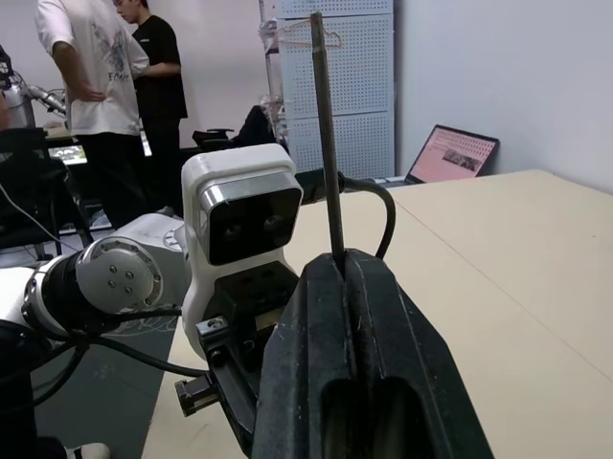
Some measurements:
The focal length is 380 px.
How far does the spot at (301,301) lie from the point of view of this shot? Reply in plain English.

From the lens, the spot at (301,301) is about 7.2 cm away.

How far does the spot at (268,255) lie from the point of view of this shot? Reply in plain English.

From the lens, the spot at (268,255) is about 17.8 cm away.

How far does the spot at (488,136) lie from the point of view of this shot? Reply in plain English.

From the lens, the spot at (488,136) is about 91.6 cm away.

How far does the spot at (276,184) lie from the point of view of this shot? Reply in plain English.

From the lens, the spot at (276,184) is about 14.5 cm away.

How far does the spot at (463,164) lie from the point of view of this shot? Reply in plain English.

From the lens, the spot at (463,164) is about 95.4 cm away.

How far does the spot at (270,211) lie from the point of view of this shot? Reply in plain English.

From the lens, the spot at (270,211) is about 15.1 cm away.

